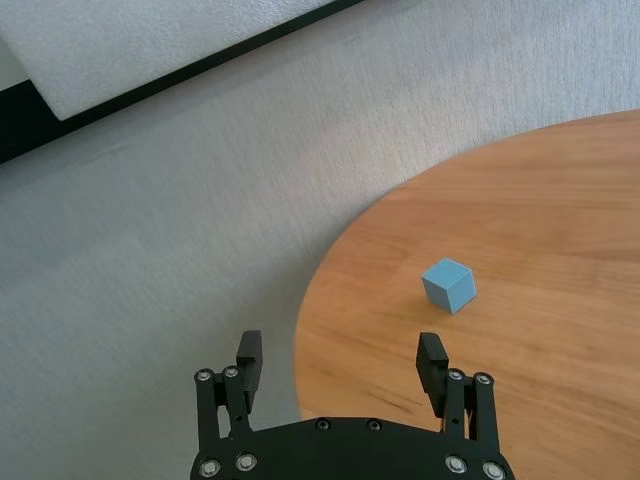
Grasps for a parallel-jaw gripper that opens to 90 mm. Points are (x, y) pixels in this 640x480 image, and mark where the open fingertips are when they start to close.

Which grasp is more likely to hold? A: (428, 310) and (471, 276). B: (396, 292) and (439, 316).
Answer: A

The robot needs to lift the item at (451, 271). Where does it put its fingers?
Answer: [[405, 292], [501, 296]]

